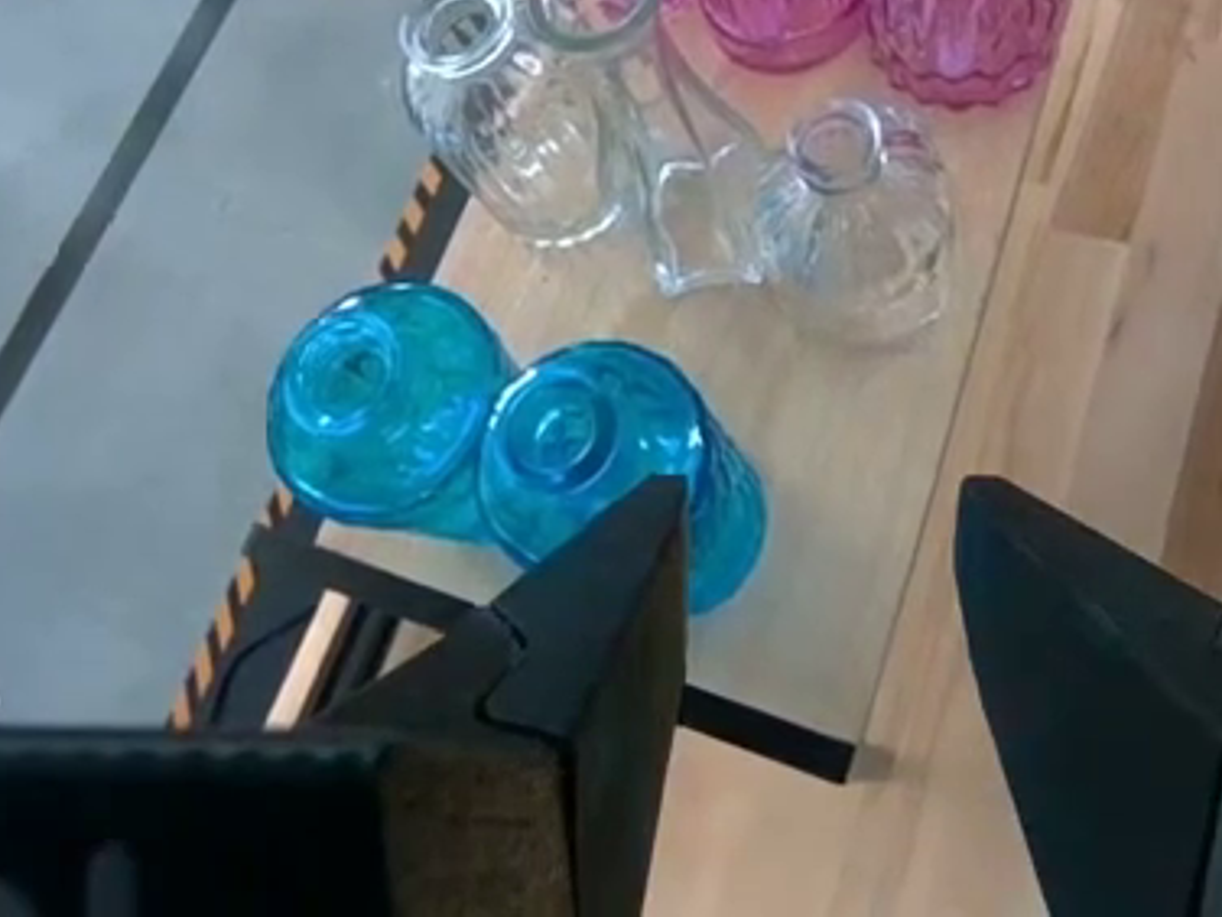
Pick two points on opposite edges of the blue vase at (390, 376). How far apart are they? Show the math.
Real size ≈ 6.6 cm
Endpoints: (368, 526), (405, 285)
Size in the image = √((405 − 368)² + (526 − 285)²) = 244 px
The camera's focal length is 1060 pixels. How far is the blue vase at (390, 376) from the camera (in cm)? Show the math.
Depth = focal length × real size / size in the image = 1060 × 6.6 / 244 = 28.7 cm
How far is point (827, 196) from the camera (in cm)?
30.0
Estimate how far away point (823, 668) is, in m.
0.312
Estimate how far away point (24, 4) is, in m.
2.000
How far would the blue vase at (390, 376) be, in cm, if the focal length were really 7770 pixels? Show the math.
Depth = focal length × real size / size in the image = 7770 × 6.6 / 244 = 210.2 cm
